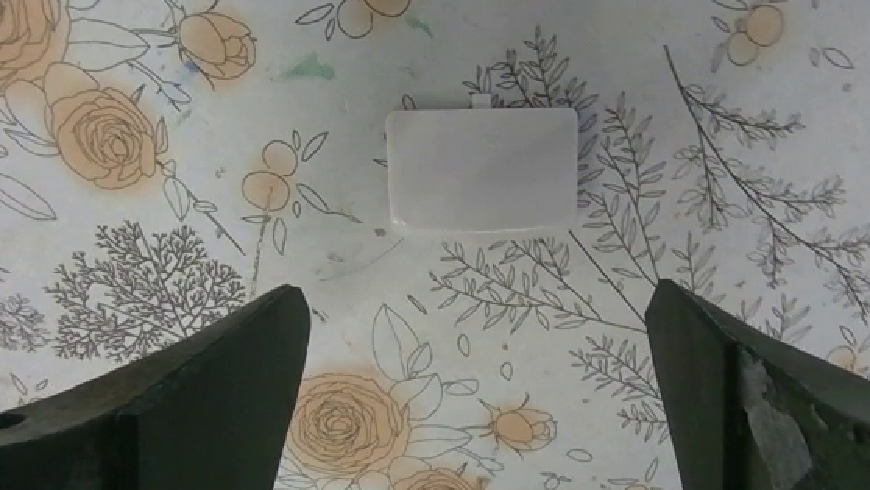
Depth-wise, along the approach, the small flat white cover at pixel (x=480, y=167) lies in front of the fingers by 39 mm.
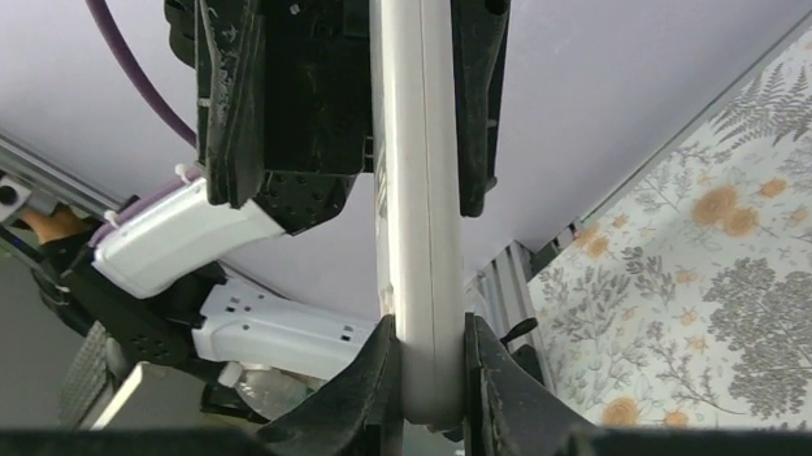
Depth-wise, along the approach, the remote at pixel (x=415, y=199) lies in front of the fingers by 9 mm.
